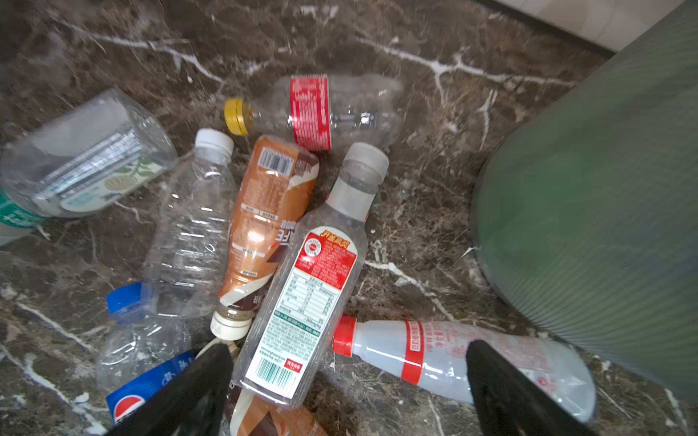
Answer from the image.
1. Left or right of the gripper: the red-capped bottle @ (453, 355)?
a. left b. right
b. right
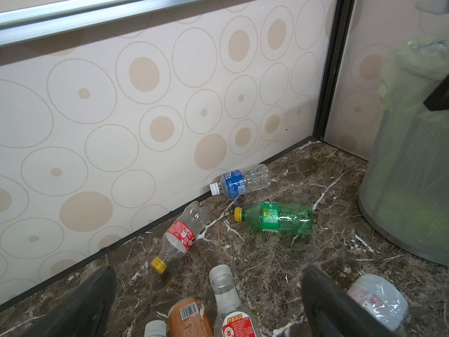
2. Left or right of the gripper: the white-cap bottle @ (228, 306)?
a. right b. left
a. right
